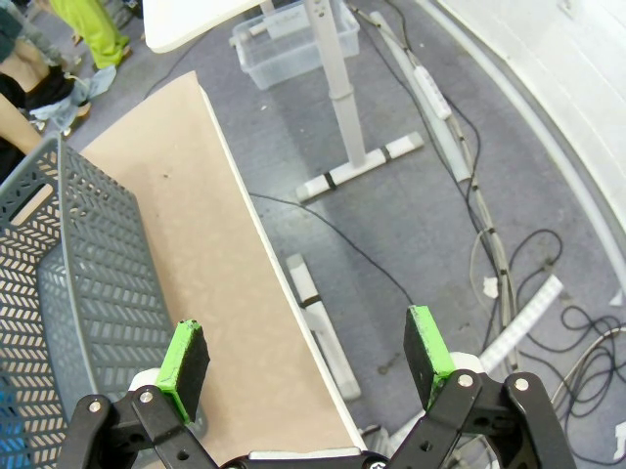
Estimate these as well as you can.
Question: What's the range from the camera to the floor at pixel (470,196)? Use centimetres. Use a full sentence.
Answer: The camera is separated from the floor at pixel (470,196) by 114.9 cm.

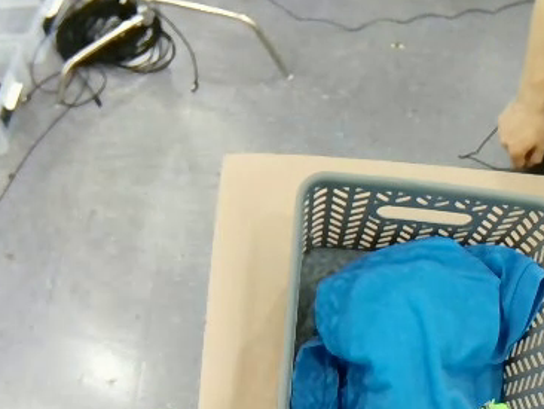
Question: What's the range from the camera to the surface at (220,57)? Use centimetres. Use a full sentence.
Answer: The camera is separated from the surface at (220,57) by 173.9 cm.

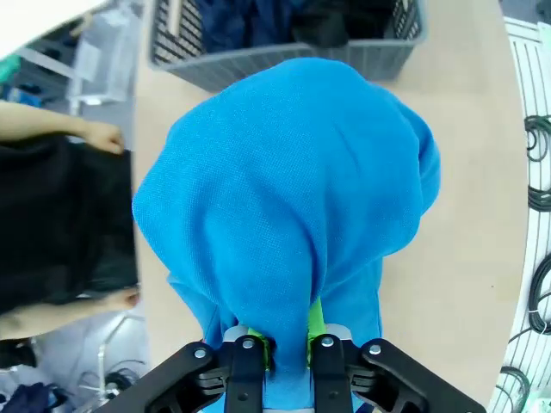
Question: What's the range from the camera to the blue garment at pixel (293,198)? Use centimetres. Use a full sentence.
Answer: The camera is separated from the blue garment at pixel (293,198) by 10.2 cm.

